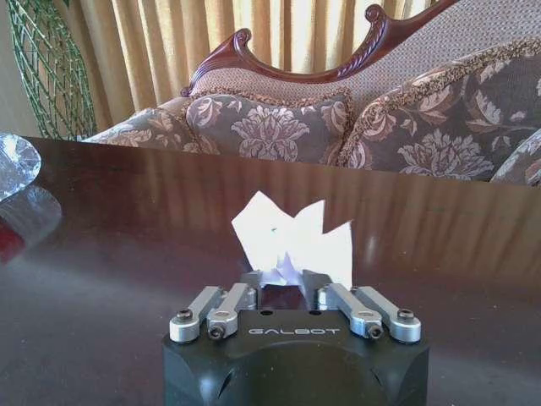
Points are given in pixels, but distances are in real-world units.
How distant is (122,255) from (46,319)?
68 millimetres

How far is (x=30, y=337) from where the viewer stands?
20.5cm

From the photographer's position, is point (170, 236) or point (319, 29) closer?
point (170, 236)

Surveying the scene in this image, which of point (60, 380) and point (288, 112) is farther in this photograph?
point (288, 112)

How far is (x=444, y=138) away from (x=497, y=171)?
199 mm

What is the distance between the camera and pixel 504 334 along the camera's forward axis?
0.193 meters

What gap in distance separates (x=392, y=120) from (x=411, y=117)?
62 mm

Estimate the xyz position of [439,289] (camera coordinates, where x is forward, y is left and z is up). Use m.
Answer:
(0.224, -0.118, -0.058)

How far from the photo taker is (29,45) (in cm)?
159.2

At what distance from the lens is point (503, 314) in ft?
0.672

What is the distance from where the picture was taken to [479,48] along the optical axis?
1.175 meters

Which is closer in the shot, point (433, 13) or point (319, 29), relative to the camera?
point (433, 13)

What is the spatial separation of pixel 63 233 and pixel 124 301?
120 mm

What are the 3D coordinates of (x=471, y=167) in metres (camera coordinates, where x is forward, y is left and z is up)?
(1.132, -0.705, 0.131)

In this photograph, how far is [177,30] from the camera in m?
2.098

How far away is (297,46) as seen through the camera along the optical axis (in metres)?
1.923

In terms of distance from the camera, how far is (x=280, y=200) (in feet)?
1.087
